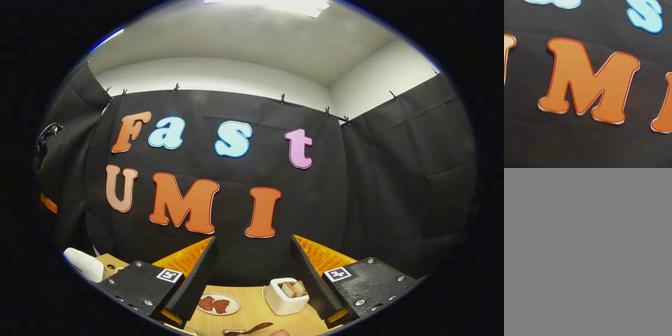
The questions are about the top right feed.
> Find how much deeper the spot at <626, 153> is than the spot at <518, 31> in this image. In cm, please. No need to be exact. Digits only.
13
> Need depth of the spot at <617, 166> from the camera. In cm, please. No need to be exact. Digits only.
74
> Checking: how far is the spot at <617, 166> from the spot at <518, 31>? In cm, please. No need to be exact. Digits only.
73
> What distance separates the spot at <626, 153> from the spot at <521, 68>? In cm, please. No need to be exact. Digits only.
57
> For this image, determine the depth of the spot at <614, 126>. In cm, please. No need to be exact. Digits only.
71
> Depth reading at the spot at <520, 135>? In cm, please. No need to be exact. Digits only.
65
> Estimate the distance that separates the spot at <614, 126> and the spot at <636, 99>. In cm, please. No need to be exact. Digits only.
15
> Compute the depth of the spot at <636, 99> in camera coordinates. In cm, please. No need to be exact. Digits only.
71
